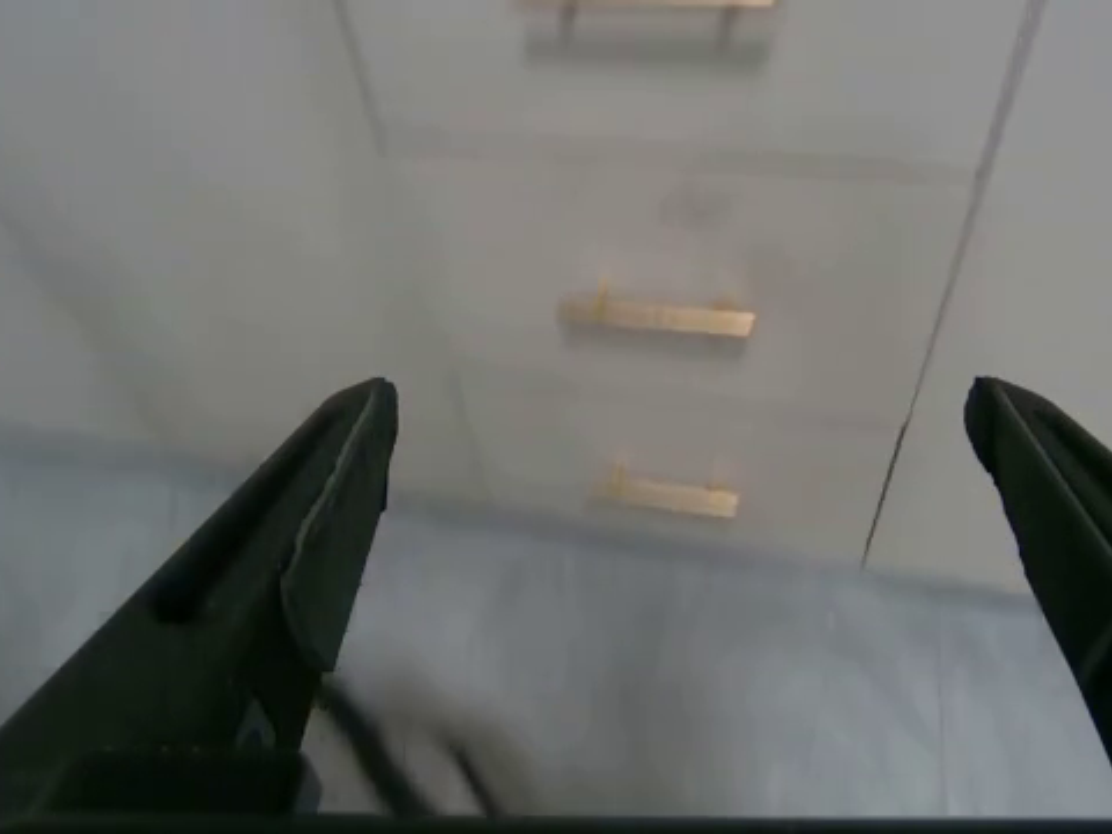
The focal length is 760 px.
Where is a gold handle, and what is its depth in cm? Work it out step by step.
Pixel: (684, 499)
Endpoints: (607, 481), (736, 510)
Span in pixels = sqrt((736 - 607)^2 + (510 - 481)^2) = 132 px
Real span: about 12.6 cm
Depth = focal length * real span / span in pixels = 760 * 12.6 / 132 = 72.5 cm
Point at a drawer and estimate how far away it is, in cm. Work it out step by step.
Pixel: (844, 77)
Endpoints: (369, 85), (999, 85)
Span in pixels = 999 - 369 = 630 px
Real span: about 38.1 cm
Depth = focal length * real span / span in pixels = 760 * 38.1 / 630 = 46.0 cm
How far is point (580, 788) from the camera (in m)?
0.74
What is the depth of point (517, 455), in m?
0.75
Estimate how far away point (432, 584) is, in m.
0.90
